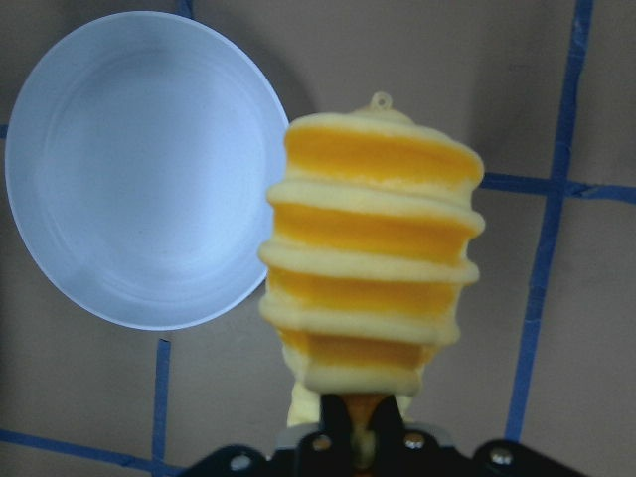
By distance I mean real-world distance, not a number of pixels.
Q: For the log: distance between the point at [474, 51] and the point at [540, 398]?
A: About 223 millimeters.
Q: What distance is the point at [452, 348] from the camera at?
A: About 303 millimeters.
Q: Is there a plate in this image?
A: Yes.
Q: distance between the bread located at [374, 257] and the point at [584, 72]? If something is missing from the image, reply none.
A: About 227 millimeters.
